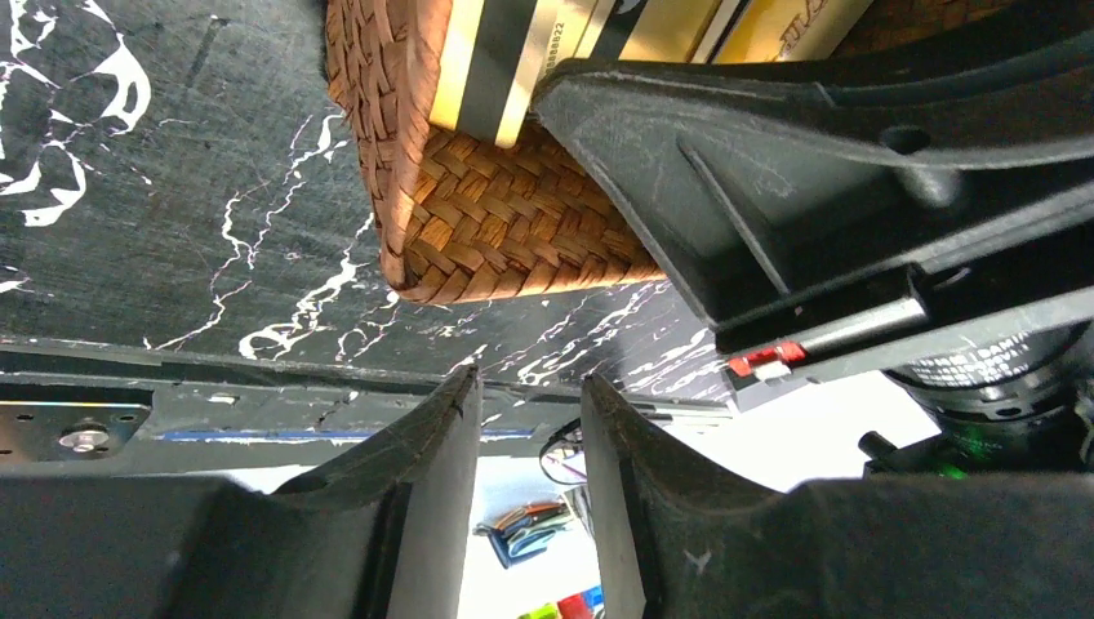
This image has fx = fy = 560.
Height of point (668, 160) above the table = 7.3 centimeters
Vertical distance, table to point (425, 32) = 7.0 centimeters
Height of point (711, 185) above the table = 8.2 centimeters
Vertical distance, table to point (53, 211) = 0.0 centimeters
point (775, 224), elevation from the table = 9.1 centimeters
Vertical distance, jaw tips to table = 10.4 centimeters
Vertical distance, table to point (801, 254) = 9.9 centimeters
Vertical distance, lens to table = 15.5 centimeters
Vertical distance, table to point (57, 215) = 0.0 centimeters
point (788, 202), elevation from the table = 9.0 centimeters
